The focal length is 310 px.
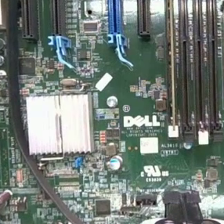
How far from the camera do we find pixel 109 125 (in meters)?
0.230

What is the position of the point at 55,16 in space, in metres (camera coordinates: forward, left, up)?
(0.228, 0.039, 0.068)

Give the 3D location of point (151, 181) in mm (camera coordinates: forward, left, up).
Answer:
(227, -29, -51)

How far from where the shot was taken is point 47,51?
236 mm

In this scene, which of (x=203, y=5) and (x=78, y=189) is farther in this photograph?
(x=78, y=189)

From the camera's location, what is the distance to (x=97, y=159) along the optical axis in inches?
9.16

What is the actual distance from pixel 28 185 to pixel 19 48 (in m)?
0.101

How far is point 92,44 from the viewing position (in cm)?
23.0

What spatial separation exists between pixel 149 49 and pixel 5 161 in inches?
5.29

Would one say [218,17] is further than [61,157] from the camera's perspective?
No

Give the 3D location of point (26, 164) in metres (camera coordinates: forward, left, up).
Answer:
(0.242, 0.062, -0.039)

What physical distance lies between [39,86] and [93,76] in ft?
0.133

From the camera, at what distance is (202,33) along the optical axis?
0.702ft

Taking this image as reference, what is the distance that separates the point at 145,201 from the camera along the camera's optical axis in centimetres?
22.2

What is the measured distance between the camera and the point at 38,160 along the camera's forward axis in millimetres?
238

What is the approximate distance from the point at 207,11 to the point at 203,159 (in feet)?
0.356

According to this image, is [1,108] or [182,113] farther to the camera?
[1,108]

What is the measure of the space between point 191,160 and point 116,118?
0.063m

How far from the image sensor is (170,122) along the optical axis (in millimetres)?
221

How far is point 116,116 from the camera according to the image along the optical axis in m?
0.229

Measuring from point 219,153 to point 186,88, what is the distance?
54 mm
